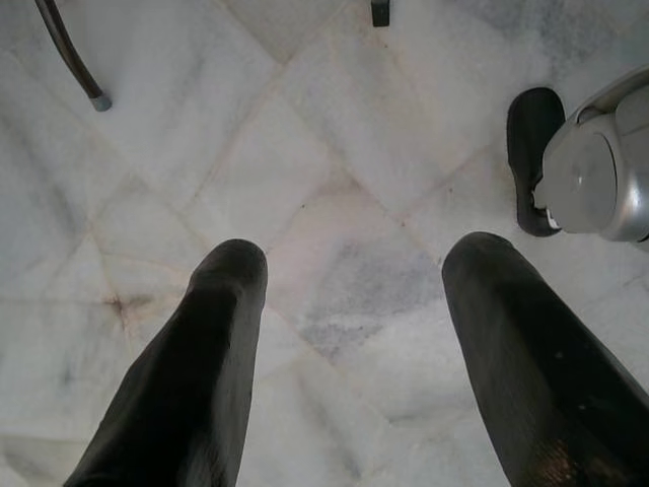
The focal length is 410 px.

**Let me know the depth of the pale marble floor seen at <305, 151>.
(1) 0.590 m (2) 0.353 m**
1

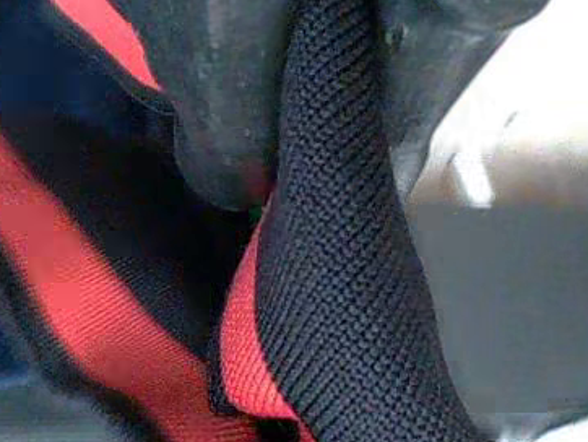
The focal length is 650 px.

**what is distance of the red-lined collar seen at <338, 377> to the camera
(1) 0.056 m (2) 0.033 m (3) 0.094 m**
1

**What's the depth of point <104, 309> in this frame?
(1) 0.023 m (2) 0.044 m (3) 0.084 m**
3

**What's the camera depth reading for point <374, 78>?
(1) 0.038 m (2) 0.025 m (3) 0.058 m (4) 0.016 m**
3

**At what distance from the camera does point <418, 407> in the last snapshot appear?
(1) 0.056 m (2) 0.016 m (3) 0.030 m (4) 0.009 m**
1

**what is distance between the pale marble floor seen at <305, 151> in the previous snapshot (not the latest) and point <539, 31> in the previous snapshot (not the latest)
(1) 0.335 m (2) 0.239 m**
1

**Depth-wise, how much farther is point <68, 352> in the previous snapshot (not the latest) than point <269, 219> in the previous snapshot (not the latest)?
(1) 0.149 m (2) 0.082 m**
1

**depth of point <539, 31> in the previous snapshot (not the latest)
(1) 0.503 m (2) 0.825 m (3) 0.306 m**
1

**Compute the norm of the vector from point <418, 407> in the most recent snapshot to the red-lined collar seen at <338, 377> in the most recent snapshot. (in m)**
0.008 m.

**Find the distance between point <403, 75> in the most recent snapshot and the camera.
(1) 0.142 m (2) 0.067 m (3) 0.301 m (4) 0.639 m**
2

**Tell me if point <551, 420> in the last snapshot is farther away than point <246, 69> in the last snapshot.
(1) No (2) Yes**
2

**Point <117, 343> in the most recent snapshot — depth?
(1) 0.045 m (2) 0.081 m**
2

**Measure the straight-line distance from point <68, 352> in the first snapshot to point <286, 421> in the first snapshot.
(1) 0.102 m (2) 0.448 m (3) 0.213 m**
2

